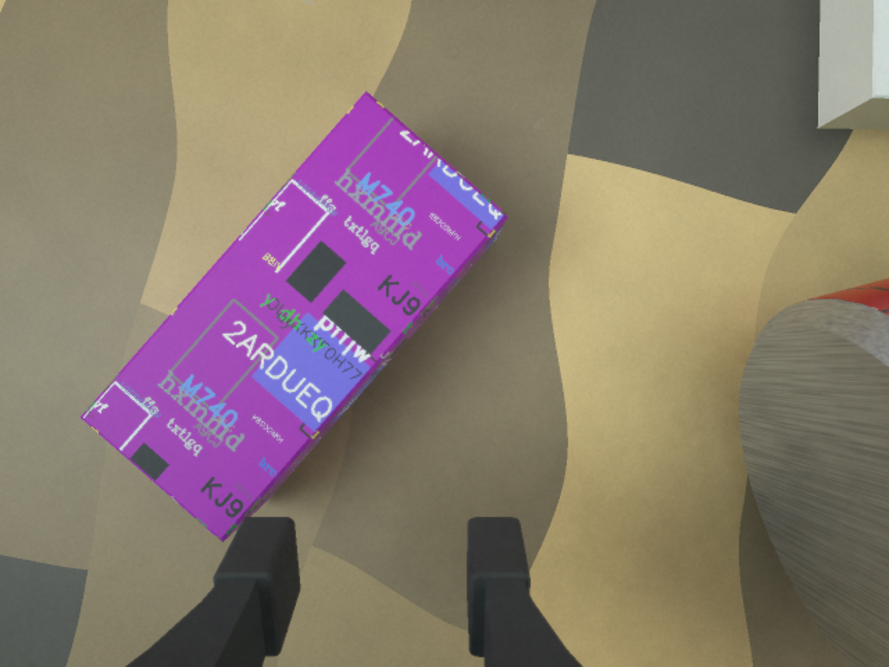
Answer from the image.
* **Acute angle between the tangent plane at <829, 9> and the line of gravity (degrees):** 0
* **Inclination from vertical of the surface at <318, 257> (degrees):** 90
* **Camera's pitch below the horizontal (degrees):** 90
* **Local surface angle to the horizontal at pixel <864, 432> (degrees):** 90
